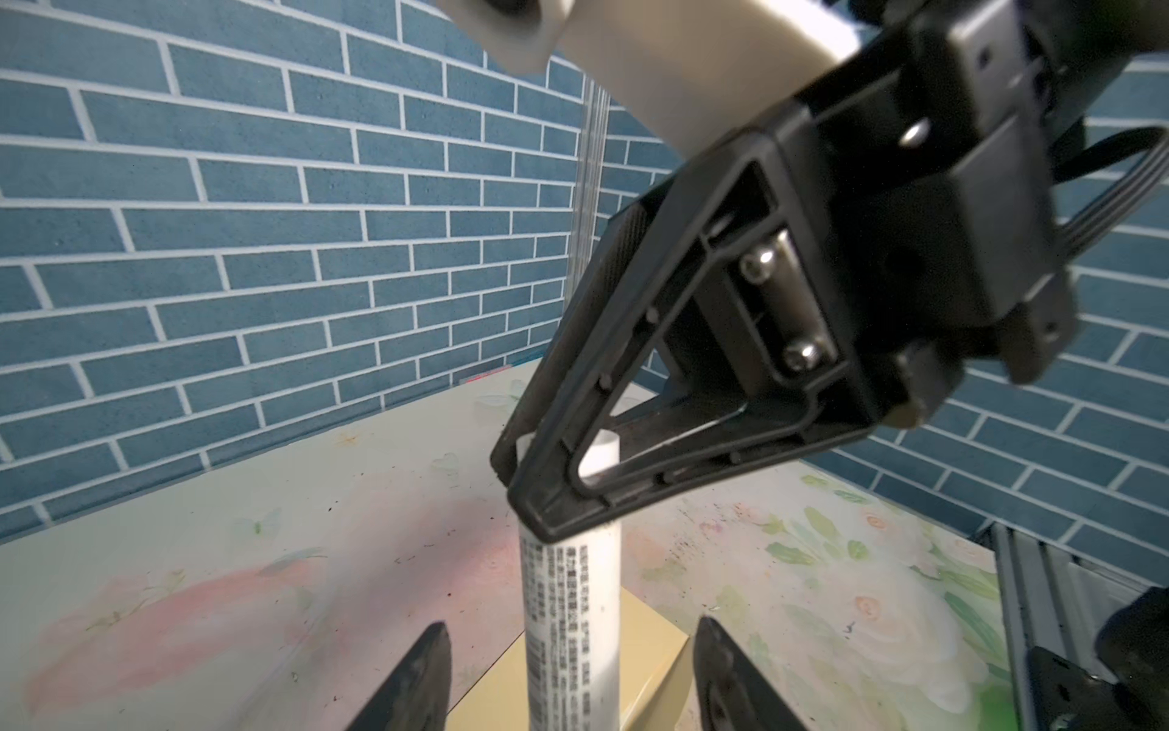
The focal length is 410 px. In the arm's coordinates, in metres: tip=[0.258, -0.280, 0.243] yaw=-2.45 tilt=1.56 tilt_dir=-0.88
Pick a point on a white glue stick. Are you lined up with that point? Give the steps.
White glue stick: pixel (570, 569)
Going straight down, the gripper lands at: (565, 637)
Gap right in the picture: about -0.001 m
Gap up in the picture: about 0.006 m
Picture right, in the arm's axes = (cos(yaw), sin(yaw)) = (cos(-2.45), sin(-2.45)) = (-0.770, -0.638)
Picture up, in the arm's axes = (-sin(yaw), cos(yaw)) = (0.638, -0.770)
Move = gap right * picture right + gap up * picture up = -0.001 * (-0.770, -0.638) + 0.006 * (0.638, -0.770) = (0.005, -0.004) m
Target = tip + move = (0.258, -0.280) + (0.005, -0.004) = (0.263, -0.284) m
Length of the move = sqrt(0.005^2 + (-0.004)^2) = 0.006 m
Lined up (within 0.02 m)? 0.006 < 0.02, so yes
